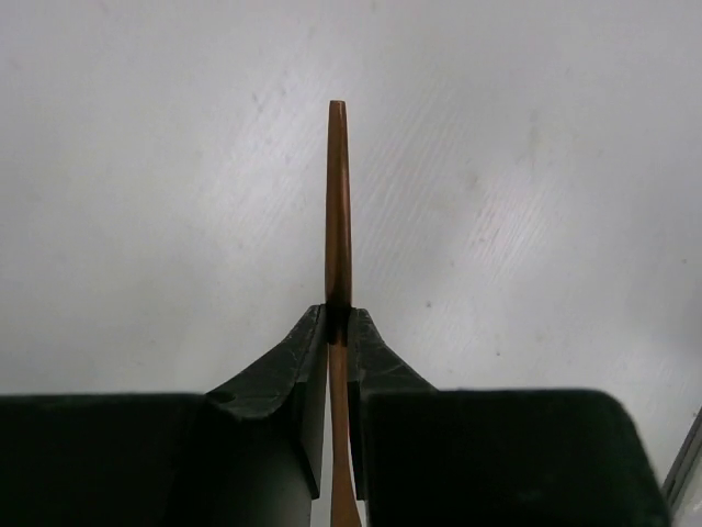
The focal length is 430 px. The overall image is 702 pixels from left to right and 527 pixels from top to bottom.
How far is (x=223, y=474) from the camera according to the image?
0.041 meters

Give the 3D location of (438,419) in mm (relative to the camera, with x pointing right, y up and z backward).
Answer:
(6, -12, -33)

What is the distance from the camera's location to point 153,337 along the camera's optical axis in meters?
0.256

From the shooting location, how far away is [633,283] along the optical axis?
31.4 cm

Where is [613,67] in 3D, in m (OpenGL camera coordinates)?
(0.184, 0.143, -0.301)

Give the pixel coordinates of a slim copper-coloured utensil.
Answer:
(337, 187)

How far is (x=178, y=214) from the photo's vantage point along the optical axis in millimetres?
255

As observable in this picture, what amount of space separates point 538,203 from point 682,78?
148 mm

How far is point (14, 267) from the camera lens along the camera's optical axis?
0.241 m

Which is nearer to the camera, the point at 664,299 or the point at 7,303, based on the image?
the point at 7,303

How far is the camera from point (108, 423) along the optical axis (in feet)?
0.108

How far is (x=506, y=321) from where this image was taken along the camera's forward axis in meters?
0.298

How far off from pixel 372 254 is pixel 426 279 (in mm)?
40

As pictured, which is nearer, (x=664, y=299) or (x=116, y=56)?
(x=116, y=56)

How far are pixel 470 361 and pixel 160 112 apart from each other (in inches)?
9.92

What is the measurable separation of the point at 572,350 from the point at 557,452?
31.5cm

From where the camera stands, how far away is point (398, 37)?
0.273m

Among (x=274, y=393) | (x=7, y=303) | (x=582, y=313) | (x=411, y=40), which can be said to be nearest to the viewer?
(x=274, y=393)
